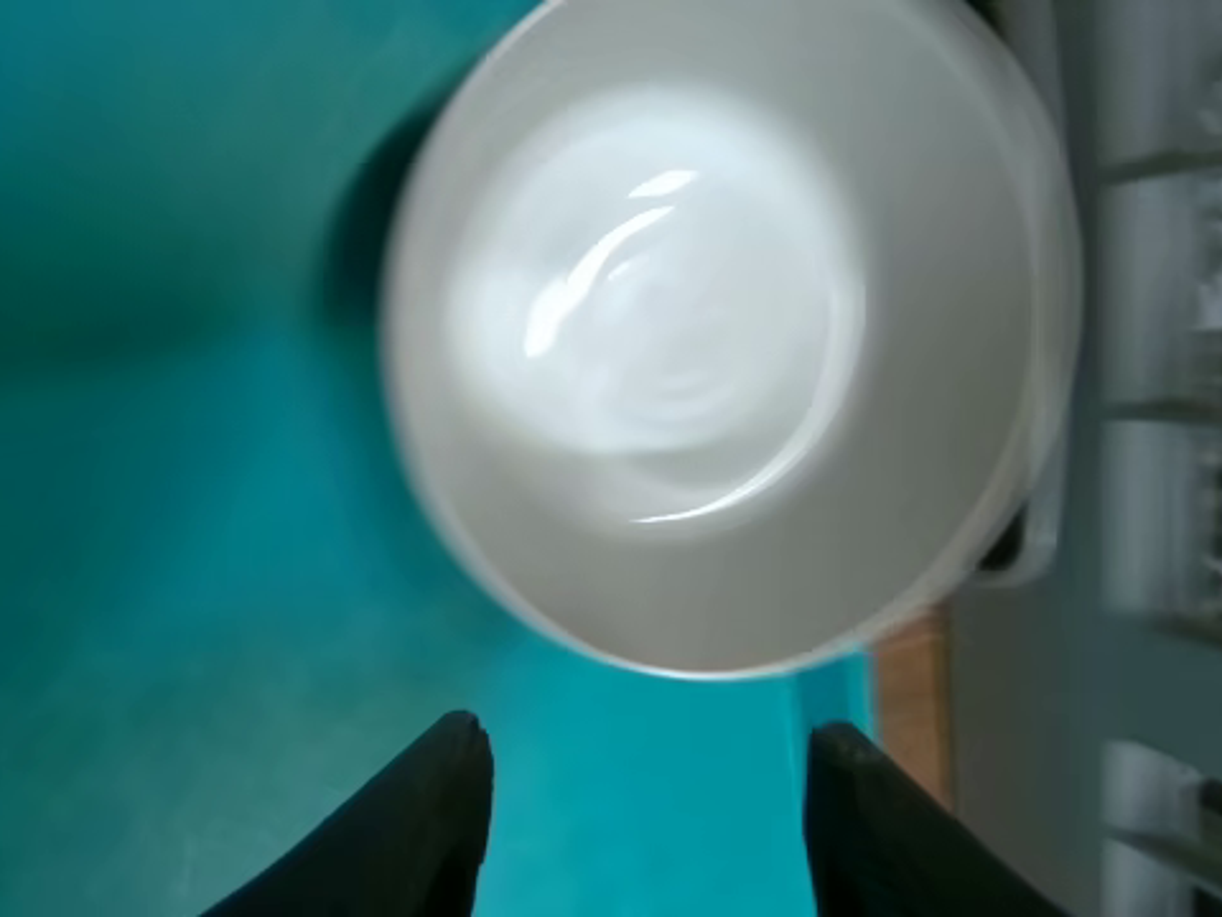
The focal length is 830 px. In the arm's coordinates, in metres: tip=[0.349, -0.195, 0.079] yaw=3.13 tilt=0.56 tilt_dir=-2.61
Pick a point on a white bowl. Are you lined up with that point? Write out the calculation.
White bowl: at (731, 319)
Where the gripper would land: (452, 564)
Gap right in the image ≈ 0.058 m
Gap up in the image ≈ 0.049 m
Image right, in the arm's axes = (cos(yaw), sin(yaw)) = (cos(3.13), sin(3.13)) = (-1.000, 0.012)
Image up, in the arm's axes = (-sin(yaw), cos(yaw)) = (-0.012, -1.000)
Move = gap right × image right + gap up × image up = 0.058 × (-1.000, 0.012) + 0.049 × (-0.012, -1.000) = (-0.059, -0.048) m
New position = tip + move = (0.349, -0.195) + (-0.059, -0.048) = (0.290, -0.243) m
Length of the move = √((-0.059)² + (-0.048)²) = 0.076 m
Lined up (within 0.02 m)? 0.076 ≥ 0.02, so no
